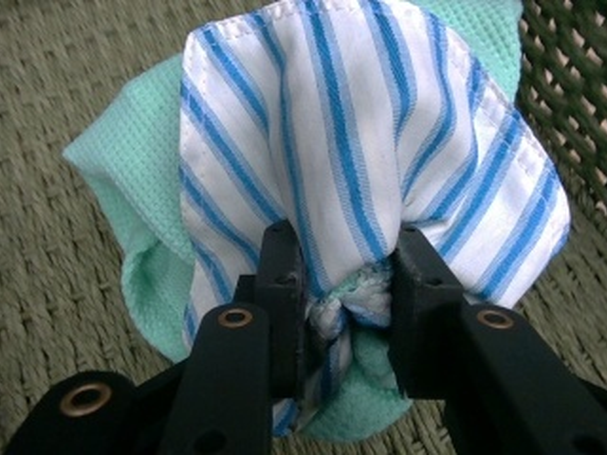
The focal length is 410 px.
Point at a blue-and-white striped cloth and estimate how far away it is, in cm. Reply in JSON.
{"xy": [355, 133], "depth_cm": 8.4}
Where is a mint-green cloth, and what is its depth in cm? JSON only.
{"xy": [124, 154], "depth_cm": 11.1}
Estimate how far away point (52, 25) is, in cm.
20.7
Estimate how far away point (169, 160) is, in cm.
11.0
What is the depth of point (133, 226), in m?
0.134
